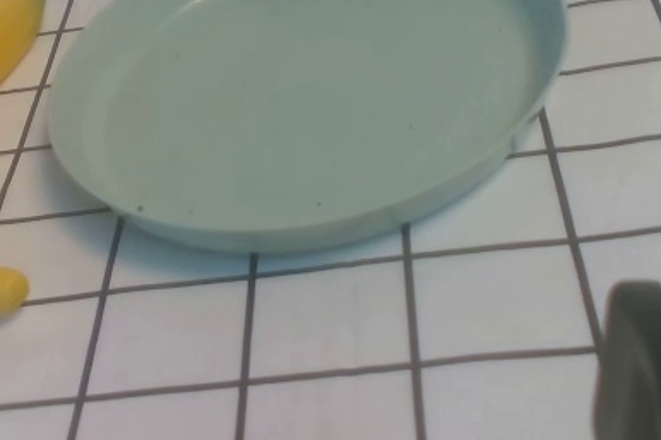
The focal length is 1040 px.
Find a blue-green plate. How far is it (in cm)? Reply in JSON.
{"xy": [315, 79], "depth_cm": 40.7}
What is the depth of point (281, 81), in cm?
41.0
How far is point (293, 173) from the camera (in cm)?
36.7
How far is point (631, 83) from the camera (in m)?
0.372
